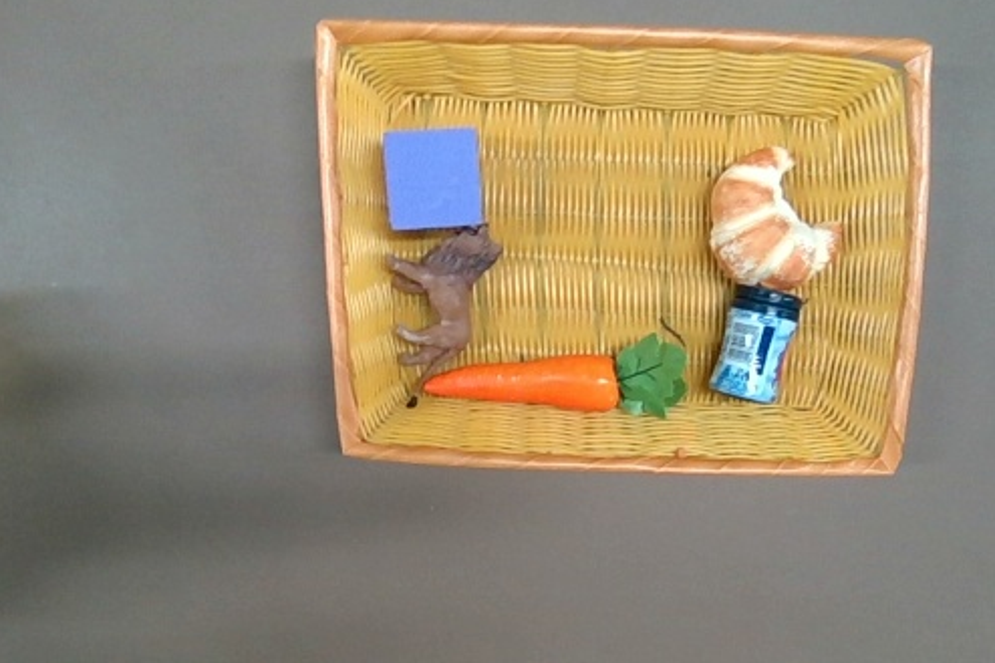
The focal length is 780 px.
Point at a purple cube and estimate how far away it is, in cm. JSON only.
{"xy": [432, 180], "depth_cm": 49.9}
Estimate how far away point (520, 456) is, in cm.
54.1
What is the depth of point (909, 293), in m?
0.522
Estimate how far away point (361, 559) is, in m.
0.614
